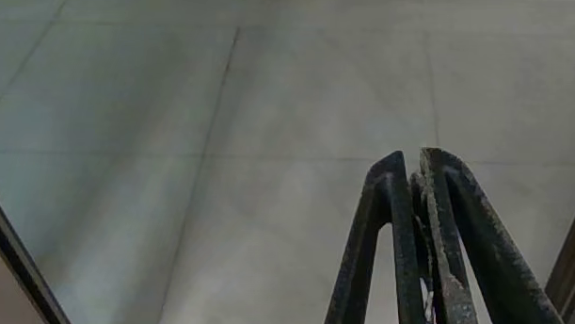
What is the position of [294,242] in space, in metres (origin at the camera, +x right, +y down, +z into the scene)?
(0.016, 0.179, 1.363)

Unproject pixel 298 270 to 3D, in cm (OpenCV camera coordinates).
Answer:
(2.6, 23.3, 131.3)

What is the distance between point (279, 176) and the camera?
1.497 m

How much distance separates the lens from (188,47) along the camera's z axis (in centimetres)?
186.1

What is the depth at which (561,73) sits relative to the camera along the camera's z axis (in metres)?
1.667

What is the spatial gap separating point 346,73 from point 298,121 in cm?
22.8

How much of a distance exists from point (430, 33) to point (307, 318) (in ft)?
3.331

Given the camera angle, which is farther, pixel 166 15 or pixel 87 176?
pixel 166 15

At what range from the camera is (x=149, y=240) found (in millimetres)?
1404

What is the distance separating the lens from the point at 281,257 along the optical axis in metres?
1.339

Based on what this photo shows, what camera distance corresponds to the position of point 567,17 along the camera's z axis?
1842 mm

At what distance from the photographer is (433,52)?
1.774 metres

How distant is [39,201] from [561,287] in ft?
3.954

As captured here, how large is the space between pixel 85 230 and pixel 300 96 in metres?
0.640

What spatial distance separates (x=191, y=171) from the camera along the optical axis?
1.529 meters

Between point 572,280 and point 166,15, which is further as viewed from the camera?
point 166,15

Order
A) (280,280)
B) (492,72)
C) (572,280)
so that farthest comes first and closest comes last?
1. (492,72)
2. (280,280)
3. (572,280)

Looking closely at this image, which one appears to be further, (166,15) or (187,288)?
(166,15)

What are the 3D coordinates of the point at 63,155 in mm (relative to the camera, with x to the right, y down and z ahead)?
(-551, -14, 1602)

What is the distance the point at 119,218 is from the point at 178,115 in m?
0.345

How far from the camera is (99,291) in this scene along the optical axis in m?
1.327

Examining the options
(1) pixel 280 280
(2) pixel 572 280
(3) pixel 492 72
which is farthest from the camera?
(3) pixel 492 72

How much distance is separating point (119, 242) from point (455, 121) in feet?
2.878
